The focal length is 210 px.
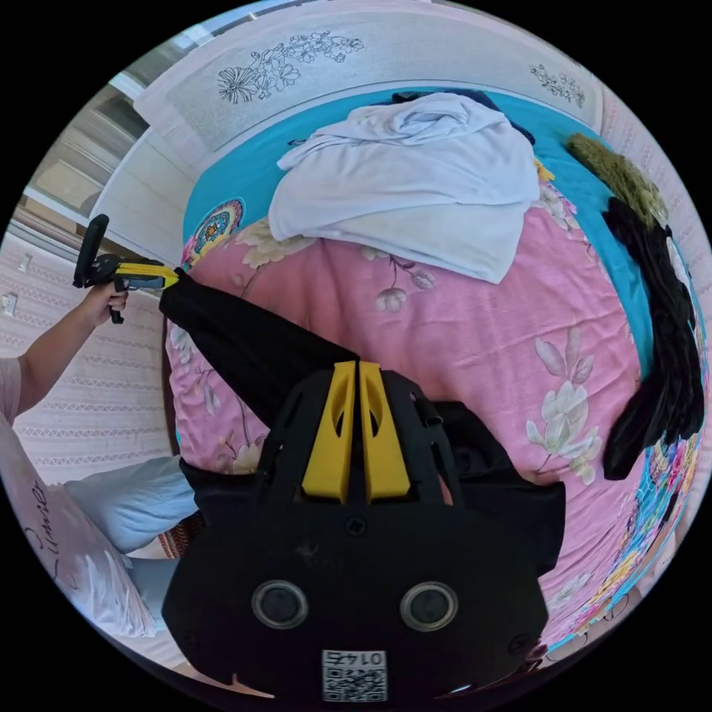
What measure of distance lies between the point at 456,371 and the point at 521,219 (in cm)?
20.1

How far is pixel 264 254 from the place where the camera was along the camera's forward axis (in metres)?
0.26

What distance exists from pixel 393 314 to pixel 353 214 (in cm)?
11.1

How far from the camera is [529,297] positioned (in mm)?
178

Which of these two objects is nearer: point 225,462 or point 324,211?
point 324,211

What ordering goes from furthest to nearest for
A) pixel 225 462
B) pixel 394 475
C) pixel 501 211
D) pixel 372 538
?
pixel 225 462 → pixel 501 211 → pixel 394 475 → pixel 372 538

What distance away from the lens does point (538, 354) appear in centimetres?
17.2

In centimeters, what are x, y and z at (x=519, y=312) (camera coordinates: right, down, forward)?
(17.3, -5.7, 18.1)

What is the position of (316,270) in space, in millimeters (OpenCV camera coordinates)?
(-52, -118, 242)

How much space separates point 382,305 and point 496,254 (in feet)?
0.45

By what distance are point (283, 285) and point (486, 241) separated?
0.24 metres

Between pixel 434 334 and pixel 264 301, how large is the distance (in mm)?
213

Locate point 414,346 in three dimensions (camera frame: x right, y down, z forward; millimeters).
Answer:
(56, -19, 205)

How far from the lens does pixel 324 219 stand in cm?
18.4

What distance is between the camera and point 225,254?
285 mm

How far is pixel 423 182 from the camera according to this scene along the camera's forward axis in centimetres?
15.2

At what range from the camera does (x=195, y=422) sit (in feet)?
0.89

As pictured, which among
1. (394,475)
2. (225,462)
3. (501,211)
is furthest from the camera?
(225,462)

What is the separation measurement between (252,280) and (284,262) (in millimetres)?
53

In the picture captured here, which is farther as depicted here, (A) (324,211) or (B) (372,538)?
(A) (324,211)

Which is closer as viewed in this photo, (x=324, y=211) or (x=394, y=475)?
(x=394, y=475)

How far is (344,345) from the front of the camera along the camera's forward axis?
0.22 m

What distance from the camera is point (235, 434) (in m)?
0.24
